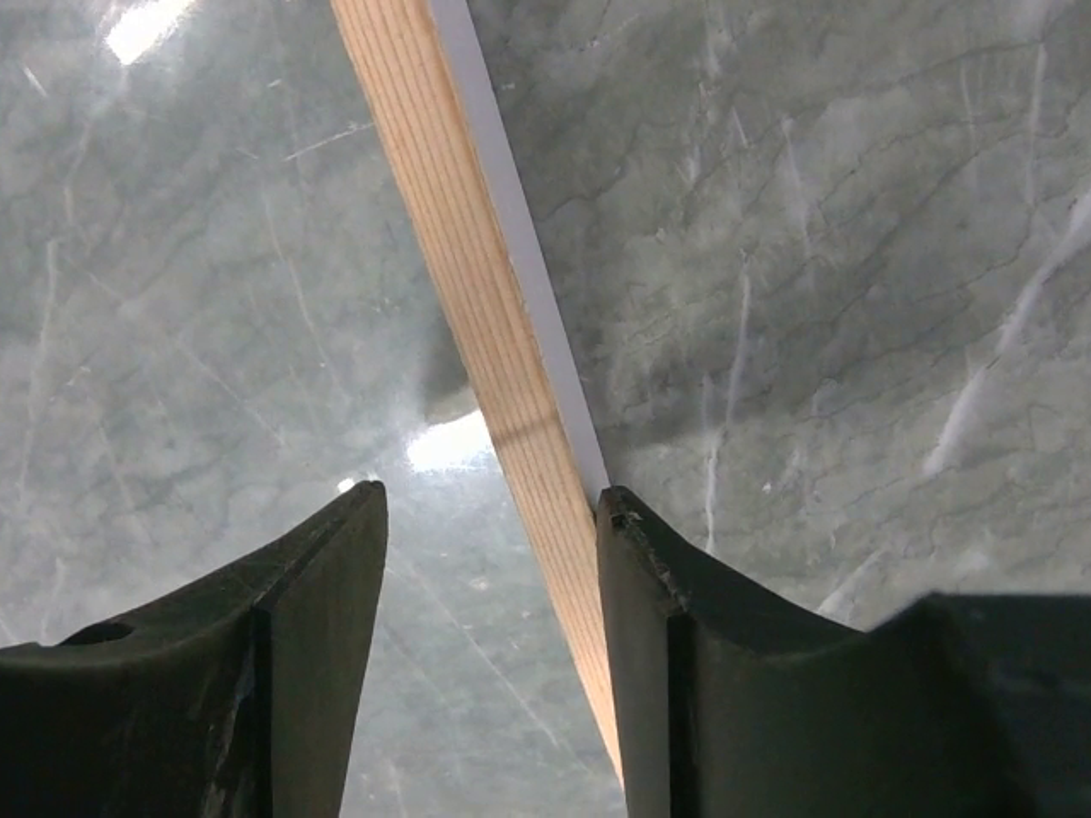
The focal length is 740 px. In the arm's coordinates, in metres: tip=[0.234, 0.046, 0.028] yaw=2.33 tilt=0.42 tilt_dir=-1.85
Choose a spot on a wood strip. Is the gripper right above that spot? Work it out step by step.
Wood strip: pixel (498, 302)
Where the gripper would land: (494, 492)
Gap right in the image: about 0.002 m
Gap up in the image: about 0.042 m
Image right, in the arm's axes = (cos(yaw), sin(yaw)) = (cos(2.33), sin(2.33)) = (-0.688, 0.725)
Image up, in the arm's axes = (-sin(yaw), cos(yaw)) = (-0.725, -0.688)
Move = gap right * image right + gap up * image up = 0.002 * (-0.688, 0.725) + 0.042 * (-0.725, -0.688) = (-0.032, -0.027) m
Goal = tip + move = (0.234, 0.046) + (-0.032, -0.027) = (0.202, 0.019) m
Length of the move = sqrt((-0.032)^2 + (-0.027)^2) = 0.042 m
Lined up (within 0.02 m)? 0.042 >= 0.02, so no
